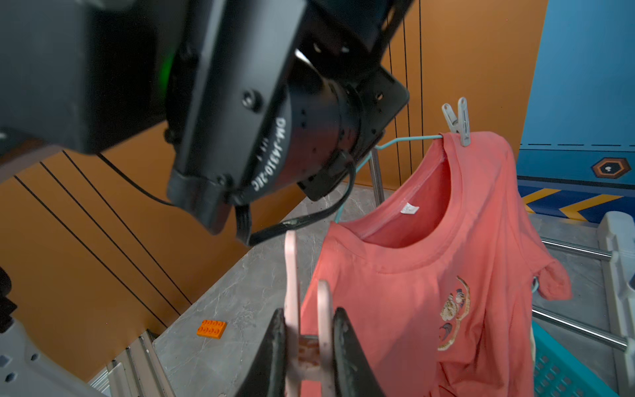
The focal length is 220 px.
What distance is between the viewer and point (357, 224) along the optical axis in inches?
8.46

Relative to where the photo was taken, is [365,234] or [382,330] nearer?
[382,330]

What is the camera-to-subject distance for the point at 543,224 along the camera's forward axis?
1.669 feet

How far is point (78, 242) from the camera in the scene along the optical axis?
45.6cm

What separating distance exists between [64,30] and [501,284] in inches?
14.70

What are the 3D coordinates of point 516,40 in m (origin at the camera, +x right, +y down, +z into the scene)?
(0.396, -0.275, 0.427)

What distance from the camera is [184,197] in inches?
3.07

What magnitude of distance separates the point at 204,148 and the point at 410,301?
18.4 cm

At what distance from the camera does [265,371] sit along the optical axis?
5.8cm

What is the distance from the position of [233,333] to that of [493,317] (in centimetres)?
47.9

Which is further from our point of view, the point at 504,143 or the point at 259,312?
the point at 259,312

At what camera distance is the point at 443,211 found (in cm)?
26.4

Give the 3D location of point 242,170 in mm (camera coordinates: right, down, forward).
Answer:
(-22, -7, 72)

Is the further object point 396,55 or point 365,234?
point 396,55

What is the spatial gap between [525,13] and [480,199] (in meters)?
0.412

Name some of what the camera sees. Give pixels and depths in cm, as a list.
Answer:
- grey clothespin [459, 121]: 27.1 cm
- pink clothespin [325, 306]: 8.1 cm
- t-shirt [412, 292]: 18.2 cm

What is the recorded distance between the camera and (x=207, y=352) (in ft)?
1.576

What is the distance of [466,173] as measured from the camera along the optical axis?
248 mm
